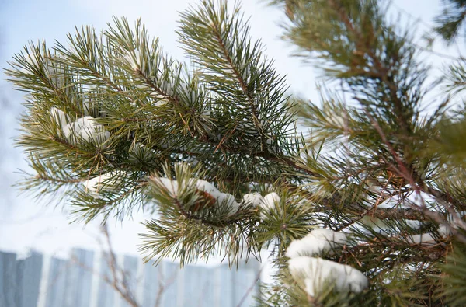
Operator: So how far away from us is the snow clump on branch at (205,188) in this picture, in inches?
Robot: 30.7
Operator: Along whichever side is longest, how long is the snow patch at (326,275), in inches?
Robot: 4.0
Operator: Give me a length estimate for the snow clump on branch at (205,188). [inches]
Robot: 5.1
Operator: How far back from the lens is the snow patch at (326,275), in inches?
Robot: 27.2
